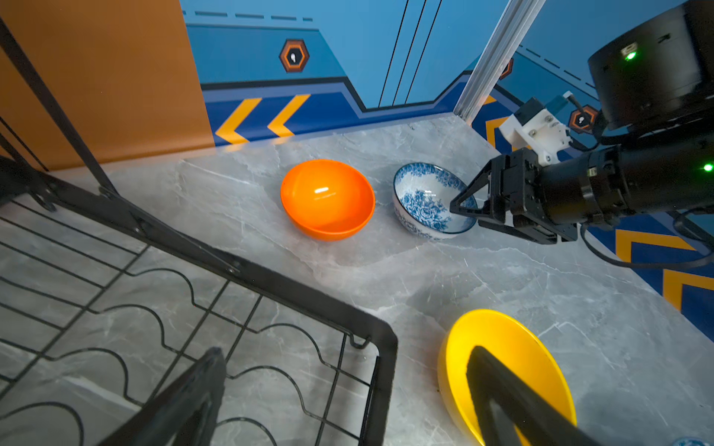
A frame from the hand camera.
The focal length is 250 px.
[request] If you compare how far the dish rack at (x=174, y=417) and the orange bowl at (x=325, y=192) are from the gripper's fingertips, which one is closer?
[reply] The dish rack.
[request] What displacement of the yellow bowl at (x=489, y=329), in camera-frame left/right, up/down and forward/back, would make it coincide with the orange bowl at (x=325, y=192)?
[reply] 6.7 in to the left, 5.3 in up, 3.3 in forward.
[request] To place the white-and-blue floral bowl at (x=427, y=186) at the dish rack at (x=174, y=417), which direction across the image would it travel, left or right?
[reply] Left.
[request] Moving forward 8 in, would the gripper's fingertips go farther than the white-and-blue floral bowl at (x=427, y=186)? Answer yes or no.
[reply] No.
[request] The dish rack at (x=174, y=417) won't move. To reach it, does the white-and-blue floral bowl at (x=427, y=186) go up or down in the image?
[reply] Down.
